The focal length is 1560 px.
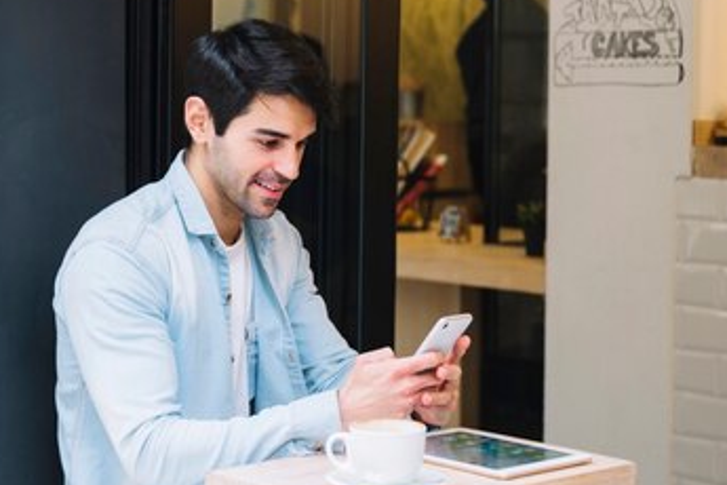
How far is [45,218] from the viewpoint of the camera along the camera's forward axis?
2.33 metres

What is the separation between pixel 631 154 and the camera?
4103 millimetres

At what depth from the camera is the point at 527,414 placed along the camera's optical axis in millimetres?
5520

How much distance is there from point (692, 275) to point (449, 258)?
1.27 meters

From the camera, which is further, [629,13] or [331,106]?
[629,13]

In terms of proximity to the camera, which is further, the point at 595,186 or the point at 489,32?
the point at 489,32

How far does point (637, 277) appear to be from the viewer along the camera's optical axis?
4130 mm

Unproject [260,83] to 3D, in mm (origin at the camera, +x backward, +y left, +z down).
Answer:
(-2192, 146, -225)

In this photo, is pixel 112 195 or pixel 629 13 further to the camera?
pixel 629 13

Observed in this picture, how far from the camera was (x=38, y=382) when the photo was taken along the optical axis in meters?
2.34

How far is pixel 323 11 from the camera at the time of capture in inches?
109

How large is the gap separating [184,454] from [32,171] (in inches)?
22.8

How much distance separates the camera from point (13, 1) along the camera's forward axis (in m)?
2.27

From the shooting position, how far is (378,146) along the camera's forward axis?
2814mm

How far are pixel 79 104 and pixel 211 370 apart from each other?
0.47m

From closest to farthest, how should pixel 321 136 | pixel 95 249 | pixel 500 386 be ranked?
pixel 95 249 → pixel 321 136 → pixel 500 386

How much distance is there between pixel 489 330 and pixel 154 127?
127 inches

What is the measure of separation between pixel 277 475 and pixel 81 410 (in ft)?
1.55

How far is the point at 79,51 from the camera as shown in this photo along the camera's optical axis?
236 cm

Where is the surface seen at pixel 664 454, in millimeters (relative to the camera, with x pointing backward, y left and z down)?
(-4116, -779, 547)

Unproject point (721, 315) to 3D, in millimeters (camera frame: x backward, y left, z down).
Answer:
(-3979, -897, 181)

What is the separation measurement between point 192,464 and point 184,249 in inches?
14.0

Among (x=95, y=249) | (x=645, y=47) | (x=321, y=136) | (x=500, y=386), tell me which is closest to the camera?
(x=95, y=249)
